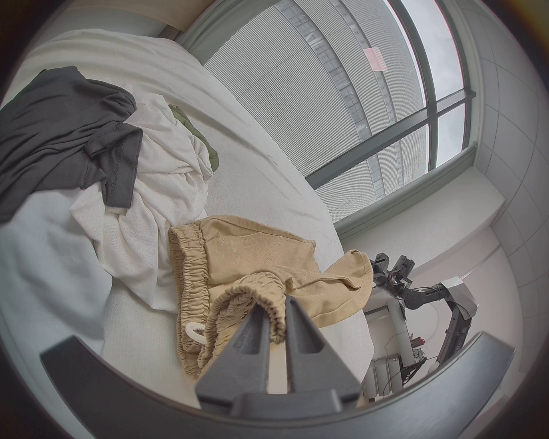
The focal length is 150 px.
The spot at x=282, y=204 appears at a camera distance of 50 cm.
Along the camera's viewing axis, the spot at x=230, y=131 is 41 cm out.
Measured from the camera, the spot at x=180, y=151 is 16 cm away.
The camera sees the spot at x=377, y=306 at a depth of 179 cm.
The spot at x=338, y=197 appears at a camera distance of 158 cm.
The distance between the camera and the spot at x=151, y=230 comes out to 11 cm.
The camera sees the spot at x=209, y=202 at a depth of 24 cm.
